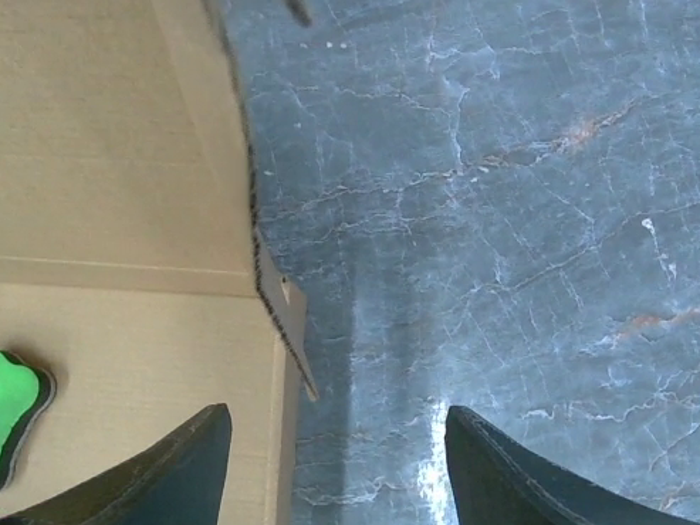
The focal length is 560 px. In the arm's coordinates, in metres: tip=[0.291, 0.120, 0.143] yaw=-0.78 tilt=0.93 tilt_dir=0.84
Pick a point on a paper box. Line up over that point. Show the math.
Paper box: at (26, 254)
Where the gripper would land: (357, 399)
Offset right in the picture ≈ -0.138 m
Offset up in the picture ≈ 0.064 m
Picture right, in the arm's axes = (cos(yaw), sin(yaw)) = (cos(-0.78), sin(-0.78)) = (0.711, -0.703)
Picture up, in the arm's axes = (-sin(yaw), cos(yaw)) = (0.703, 0.711)
Move = offset right * picture right + offset up * picture up = -0.138 * (0.711, -0.703) + 0.064 * (0.703, 0.711) = (-0.053, 0.143) m
New position = tip + move = (0.291, 0.120) + (-0.053, 0.143) = (0.238, 0.263) m
Length of the move = sqrt((-0.053)^2 + 0.143^2) = 0.153 m
Lined up to begin with (within 0.02 m)? 0.153 >= 0.02, so no
